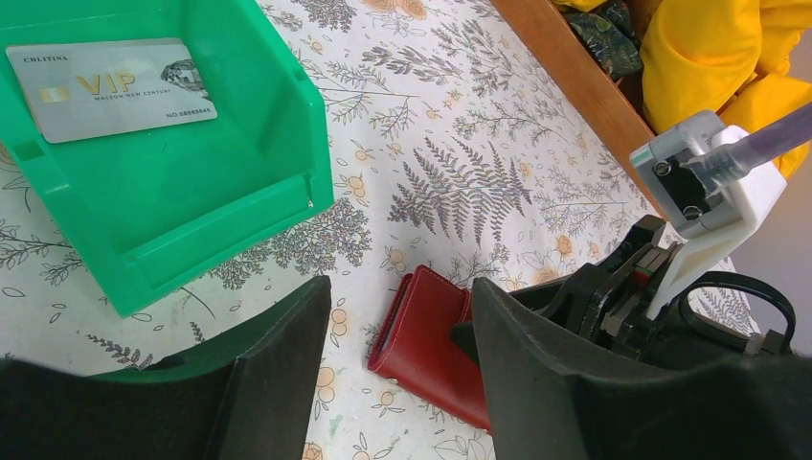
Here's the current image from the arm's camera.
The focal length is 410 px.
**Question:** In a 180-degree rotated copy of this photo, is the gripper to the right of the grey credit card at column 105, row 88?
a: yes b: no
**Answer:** b

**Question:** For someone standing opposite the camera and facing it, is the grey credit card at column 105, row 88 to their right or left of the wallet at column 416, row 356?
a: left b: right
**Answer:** b

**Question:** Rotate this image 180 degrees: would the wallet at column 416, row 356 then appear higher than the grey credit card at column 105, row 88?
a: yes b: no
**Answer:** a

